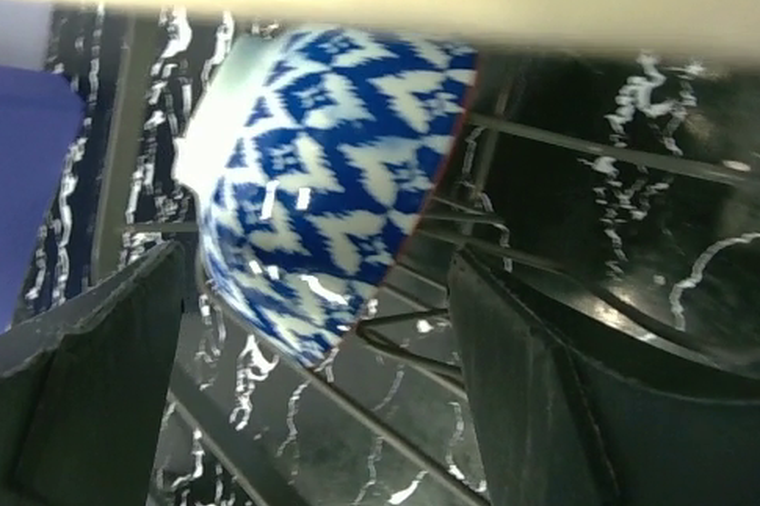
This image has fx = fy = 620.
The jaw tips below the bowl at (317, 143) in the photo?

Yes.

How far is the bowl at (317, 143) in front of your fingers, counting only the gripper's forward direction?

1.3 centimeters or so.

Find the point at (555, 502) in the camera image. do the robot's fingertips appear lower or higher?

In the camera image, the robot's fingertips appear higher than the point at (555, 502).

